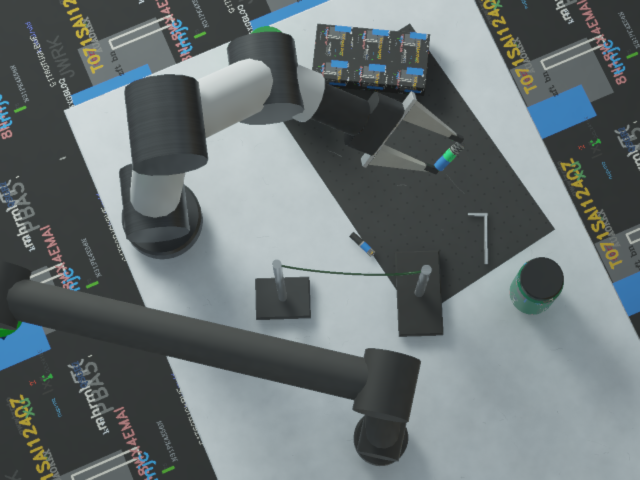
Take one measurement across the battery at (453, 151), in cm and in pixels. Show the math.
True size ≈ 5.1 cm
Endpoints: (437, 168), (462, 142)
Size in the image = sqrt((462 - 437)^2 + (168 - 142)^2) = 36 px
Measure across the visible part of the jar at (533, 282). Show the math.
True size ≈ 6.5 cm
Endpoints: (518, 271), (555, 299)
Size in the image = sqrt((555 - 518)^2 + (299 - 271)^2) = 46 px
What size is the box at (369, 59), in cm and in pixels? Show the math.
True size ≈ 16.8 cm
Endpoints: (314, 54), (427, 65)
Size in the image = sqrt((427 - 314)^2 + (65 - 54)^2) = 114 px
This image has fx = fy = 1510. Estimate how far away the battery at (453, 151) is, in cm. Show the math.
Depth = focal length * true size / size in the image = 1510 * 5.1 / 36 = 213.9 cm
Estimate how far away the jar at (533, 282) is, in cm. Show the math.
Depth = focal length * true size / size in the image = 1510 * 6.5 / 46 = 213.4 cm
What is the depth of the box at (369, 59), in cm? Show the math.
Depth = focal length * true size / size in the image = 1510 * 16.8 / 114 = 222.5 cm
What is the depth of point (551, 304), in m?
2.174
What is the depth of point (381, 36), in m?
2.248
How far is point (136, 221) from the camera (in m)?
2.066
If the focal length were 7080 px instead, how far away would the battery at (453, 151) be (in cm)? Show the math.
Depth = focal length * true size / size in the image = 7080 * 5.1 / 36 = 1003.0 cm
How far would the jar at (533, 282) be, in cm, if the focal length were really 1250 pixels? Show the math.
Depth = focal length * true size / size in the image = 1250 * 6.5 / 46 = 176.6 cm
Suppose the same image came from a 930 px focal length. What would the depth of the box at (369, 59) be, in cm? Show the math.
Depth = focal length * true size / size in the image = 930 * 16.8 / 114 = 137.1 cm
